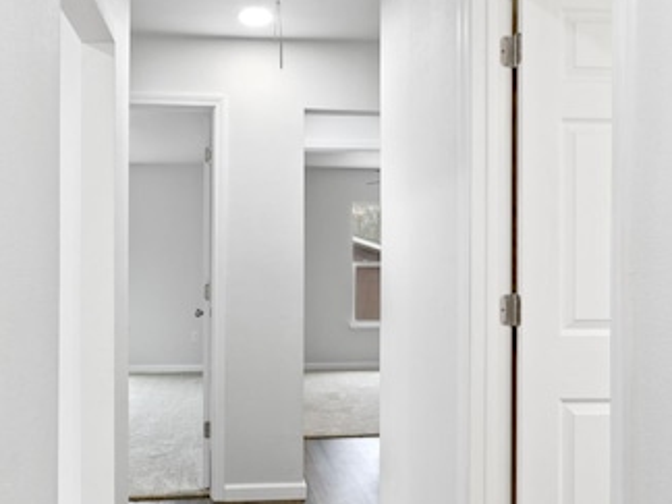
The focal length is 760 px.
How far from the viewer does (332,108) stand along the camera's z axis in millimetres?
4368

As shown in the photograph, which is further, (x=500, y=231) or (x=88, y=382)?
(x=88, y=382)

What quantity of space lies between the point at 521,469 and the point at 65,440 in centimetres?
191

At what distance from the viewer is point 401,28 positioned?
327 cm

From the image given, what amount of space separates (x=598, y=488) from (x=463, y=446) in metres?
0.42

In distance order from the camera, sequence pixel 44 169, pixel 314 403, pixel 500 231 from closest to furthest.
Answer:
pixel 44 169, pixel 500 231, pixel 314 403

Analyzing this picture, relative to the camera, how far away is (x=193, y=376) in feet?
29.6

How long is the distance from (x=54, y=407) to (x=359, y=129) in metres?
4.63

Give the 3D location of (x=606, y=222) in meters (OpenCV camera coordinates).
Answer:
(0.80, -0.08, 2.32)

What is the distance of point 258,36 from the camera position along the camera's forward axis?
167 inches

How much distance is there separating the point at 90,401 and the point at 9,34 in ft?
5.89

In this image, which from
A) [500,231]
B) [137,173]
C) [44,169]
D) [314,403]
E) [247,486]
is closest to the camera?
[44,169]

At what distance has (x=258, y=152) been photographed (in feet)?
13.9

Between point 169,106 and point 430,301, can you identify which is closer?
point 430,301

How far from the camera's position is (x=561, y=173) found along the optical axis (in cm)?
232

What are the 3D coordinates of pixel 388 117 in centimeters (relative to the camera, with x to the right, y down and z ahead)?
(23, -60, 344)

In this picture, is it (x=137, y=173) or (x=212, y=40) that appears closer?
(x=212, y=40)

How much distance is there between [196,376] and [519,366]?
7234 mm

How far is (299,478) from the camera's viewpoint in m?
4.21

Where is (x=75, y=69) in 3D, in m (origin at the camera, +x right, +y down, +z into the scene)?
(-1.05, -0.73, 3.03)

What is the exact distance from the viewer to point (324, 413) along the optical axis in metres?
6.75

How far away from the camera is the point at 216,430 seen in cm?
415

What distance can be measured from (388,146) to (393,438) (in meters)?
1.29
